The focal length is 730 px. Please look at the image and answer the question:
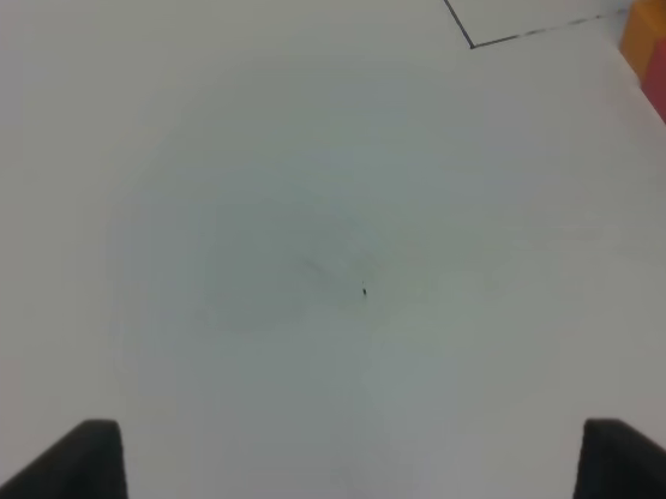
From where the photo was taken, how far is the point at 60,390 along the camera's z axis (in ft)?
1.253

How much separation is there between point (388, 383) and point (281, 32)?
31.2 cm

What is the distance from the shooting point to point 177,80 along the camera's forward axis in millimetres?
536

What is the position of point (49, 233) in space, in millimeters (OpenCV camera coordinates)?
(-174, -10, 452)

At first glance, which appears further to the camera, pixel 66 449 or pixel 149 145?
pixel 149 145

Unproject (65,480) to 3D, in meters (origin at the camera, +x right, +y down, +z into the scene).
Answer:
(-0.036, 0.031, 0.097)

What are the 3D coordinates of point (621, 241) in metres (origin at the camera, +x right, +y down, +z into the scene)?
(0.164, -0.004, 0.416)

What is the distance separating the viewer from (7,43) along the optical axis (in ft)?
1.895

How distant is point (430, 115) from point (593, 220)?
5.15 inches

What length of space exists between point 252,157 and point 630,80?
0.859 feet

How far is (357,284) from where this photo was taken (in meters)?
0.409

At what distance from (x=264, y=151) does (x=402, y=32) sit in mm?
154

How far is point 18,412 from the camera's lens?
1.234ft

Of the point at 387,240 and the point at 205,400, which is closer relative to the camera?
the point at 205,400

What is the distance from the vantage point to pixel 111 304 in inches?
16.33

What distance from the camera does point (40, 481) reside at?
9.6 centimetres

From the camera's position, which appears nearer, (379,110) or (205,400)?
(205,400)

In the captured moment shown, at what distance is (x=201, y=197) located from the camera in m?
0.462

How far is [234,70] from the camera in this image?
0.539 m

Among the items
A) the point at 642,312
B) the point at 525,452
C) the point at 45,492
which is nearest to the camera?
the point at 45,492

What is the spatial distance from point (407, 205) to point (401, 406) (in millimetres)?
134

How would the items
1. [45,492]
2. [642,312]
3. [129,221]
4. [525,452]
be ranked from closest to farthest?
[45,492] < [525,452] < [642,312] < [129,221]

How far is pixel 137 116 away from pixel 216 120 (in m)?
0.057
